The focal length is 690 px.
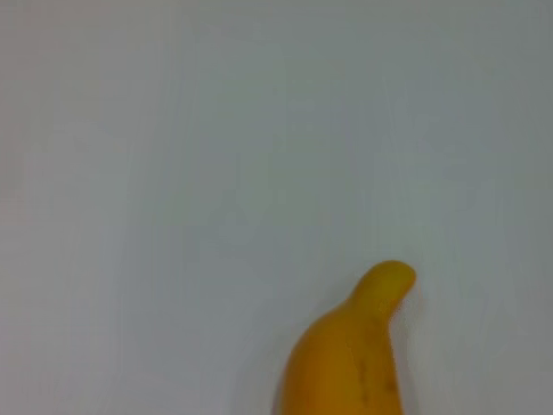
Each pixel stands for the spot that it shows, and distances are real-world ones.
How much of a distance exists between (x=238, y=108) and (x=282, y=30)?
0.06 m

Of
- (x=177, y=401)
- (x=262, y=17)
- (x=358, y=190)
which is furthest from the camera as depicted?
(x=262, y=17)

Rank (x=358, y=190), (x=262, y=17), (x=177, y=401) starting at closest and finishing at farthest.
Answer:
(x=177, y=401), (x=358, y=190), (x=262, y=17)

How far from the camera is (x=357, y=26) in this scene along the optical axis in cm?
35.2

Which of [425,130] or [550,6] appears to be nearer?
[425,130]

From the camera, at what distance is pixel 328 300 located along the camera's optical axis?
26.6 centimetres

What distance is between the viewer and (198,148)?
29.7cm

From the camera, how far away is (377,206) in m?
0.29

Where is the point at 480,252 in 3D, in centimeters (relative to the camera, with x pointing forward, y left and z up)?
(28.8, -8.4, -1.9)

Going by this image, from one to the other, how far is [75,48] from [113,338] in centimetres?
14.9

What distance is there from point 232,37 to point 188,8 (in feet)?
0.09

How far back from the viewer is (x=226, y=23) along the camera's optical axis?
0.35 meters

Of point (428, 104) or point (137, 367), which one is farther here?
point (428, 104)

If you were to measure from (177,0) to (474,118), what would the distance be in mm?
157

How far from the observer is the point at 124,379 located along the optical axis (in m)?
0.24

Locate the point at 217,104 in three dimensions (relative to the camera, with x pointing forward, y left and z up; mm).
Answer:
(314, 27, 47)

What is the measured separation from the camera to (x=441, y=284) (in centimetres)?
27.8

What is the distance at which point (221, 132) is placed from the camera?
0.997ft

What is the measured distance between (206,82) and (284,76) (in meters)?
0.04

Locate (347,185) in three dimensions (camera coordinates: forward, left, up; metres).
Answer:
(0.296, -0.030, 0.010)

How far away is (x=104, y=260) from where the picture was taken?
26.4 cm

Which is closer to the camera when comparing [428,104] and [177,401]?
[177,401]

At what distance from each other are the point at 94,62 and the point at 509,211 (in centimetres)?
19.8
